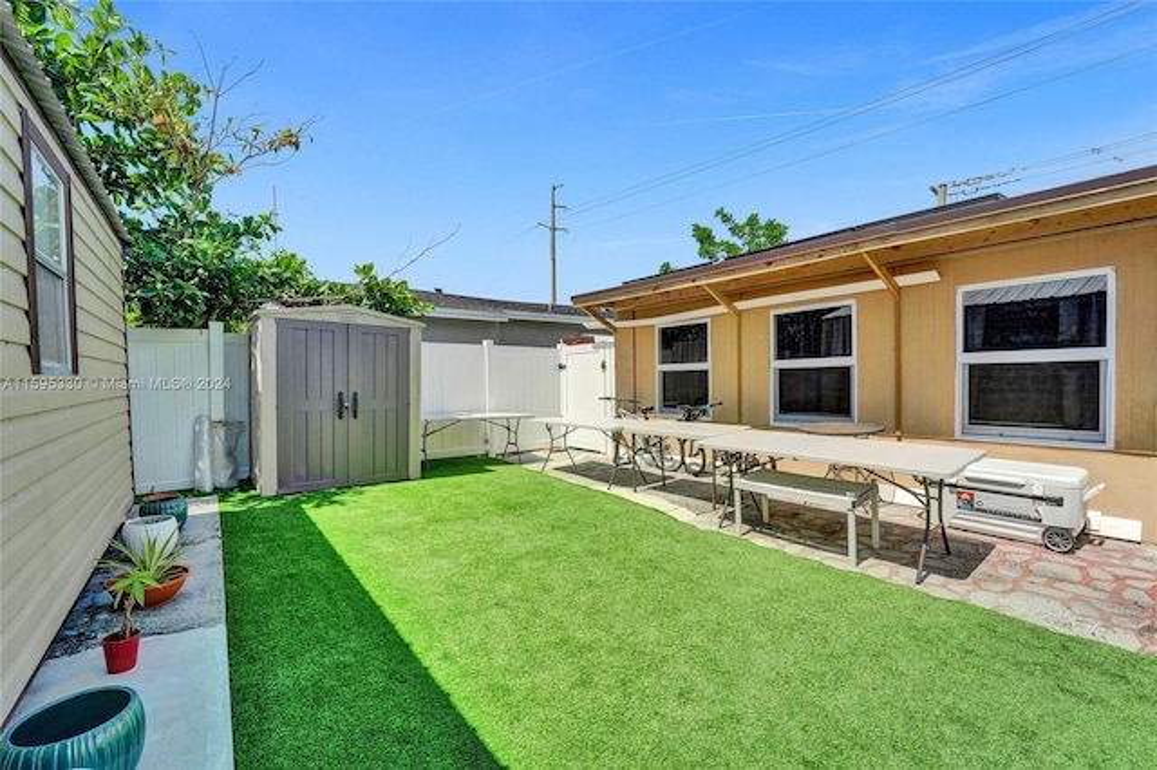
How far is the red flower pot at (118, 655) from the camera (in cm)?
220.7
